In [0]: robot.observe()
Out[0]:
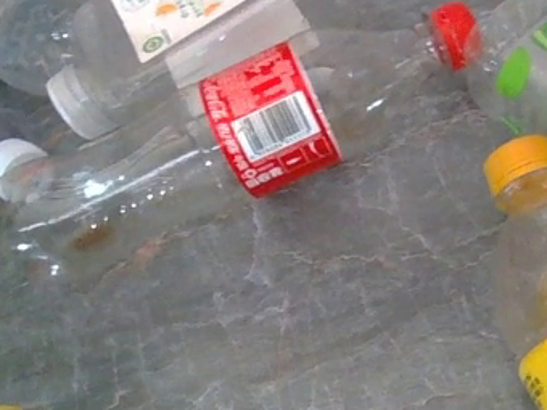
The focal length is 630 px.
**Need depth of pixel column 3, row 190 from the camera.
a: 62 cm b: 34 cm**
b

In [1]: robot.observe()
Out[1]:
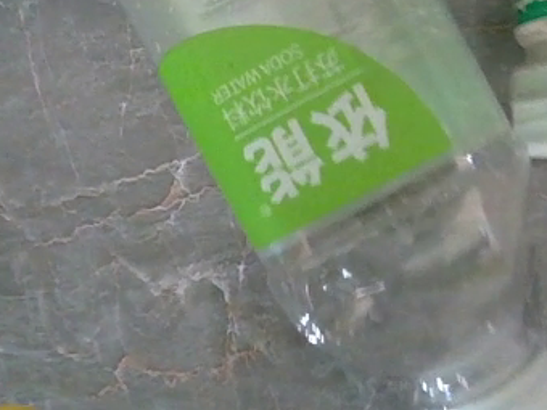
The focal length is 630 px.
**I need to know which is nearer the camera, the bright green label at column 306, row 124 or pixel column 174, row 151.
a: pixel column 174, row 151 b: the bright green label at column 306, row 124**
b

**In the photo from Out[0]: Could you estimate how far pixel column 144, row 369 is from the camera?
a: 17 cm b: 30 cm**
b

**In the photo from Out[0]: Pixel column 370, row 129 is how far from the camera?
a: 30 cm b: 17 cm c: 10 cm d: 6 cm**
a

